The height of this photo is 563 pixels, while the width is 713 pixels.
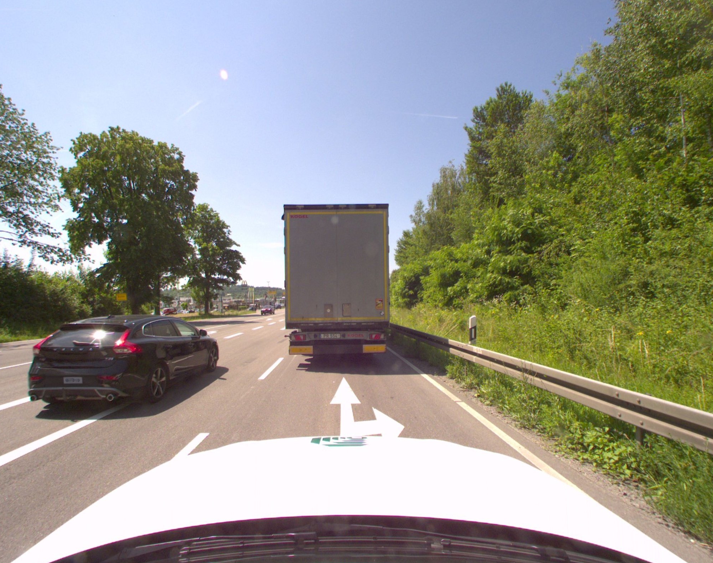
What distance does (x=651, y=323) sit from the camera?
6.99 m

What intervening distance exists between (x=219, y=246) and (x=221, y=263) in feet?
18.9

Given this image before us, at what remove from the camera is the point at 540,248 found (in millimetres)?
13751

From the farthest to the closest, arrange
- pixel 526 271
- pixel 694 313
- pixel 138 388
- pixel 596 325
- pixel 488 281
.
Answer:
pixel 488 281, pixel 526 271, pixel 596 325, pixel 694 313, pixel 138 388

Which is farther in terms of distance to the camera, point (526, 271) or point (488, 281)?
point (488, 281)

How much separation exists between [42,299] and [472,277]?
30314 millimetres

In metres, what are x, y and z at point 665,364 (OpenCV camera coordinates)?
(5.03, 1.36, 5.94)

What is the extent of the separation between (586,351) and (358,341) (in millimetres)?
5139

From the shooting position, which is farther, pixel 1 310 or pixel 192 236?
pixel 192 236

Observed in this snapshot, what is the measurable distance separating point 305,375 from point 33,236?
87.2 feet

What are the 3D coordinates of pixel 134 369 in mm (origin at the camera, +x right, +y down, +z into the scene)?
(-3272, 1282, 4773)

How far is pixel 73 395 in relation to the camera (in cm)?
374

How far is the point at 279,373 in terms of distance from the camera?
25.0ft

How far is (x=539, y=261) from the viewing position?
15.0 metres

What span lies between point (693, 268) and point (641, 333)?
2.89 meters

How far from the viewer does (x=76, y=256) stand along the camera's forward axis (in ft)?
81.3

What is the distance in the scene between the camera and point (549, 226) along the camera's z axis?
15344mm

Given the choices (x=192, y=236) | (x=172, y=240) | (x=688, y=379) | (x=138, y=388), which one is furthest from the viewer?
(x=192, y=236)

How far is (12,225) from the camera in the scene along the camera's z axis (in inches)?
930

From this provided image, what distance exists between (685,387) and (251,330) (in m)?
19.4

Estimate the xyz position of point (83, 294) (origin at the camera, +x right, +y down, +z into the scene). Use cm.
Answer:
(-2699, 130, 3217)

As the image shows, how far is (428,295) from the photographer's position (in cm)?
2667

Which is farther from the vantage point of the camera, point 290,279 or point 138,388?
point 290,279
